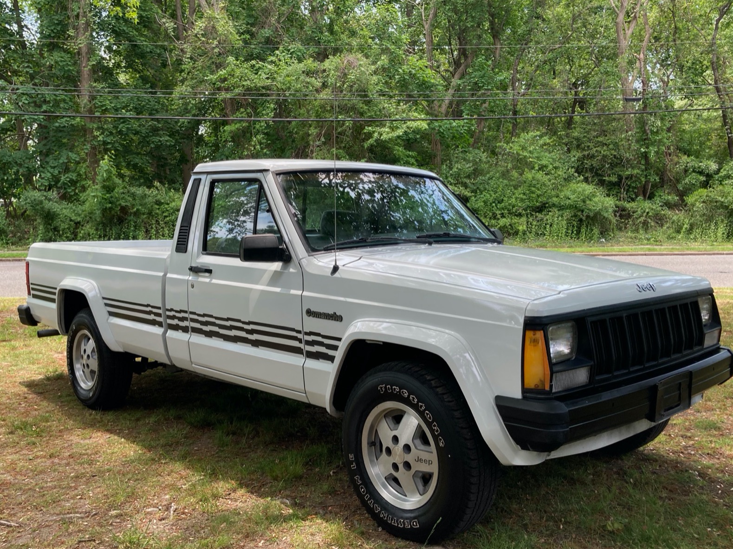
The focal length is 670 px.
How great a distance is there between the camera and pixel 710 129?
97.4 ft

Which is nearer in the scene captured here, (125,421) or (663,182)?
(125,421)

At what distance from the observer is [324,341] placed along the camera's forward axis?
148 inches

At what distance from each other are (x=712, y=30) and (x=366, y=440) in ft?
106

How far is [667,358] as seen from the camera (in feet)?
11.7

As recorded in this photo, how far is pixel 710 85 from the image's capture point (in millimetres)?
29194

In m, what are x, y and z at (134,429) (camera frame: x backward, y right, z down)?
(-5.26, -1.84, 1.23)

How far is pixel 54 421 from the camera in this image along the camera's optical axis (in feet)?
17.9

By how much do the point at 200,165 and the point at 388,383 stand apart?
2503 millimetres

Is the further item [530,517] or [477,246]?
[477,246]

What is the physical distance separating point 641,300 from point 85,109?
91.9ft

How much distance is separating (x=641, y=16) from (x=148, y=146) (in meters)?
22.4

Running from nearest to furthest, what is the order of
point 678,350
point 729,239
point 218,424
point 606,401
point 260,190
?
point 606,401 → point 678,350 → point 260,190 → point 218,424 → point 729,239

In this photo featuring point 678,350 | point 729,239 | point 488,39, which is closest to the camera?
point 678,350

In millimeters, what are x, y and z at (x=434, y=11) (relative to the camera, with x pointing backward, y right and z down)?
(-29020, 2974, -11460)

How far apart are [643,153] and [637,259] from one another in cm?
1053

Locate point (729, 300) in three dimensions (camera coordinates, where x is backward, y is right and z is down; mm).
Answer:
(-10022, 5463, 398)

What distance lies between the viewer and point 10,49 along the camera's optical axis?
2815 cm

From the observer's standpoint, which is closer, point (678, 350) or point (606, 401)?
point (606, 401)

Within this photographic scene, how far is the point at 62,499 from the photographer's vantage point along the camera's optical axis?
13.2 ft

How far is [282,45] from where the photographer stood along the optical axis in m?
25.7

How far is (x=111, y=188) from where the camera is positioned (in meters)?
25.3

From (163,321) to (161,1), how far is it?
3226 cm
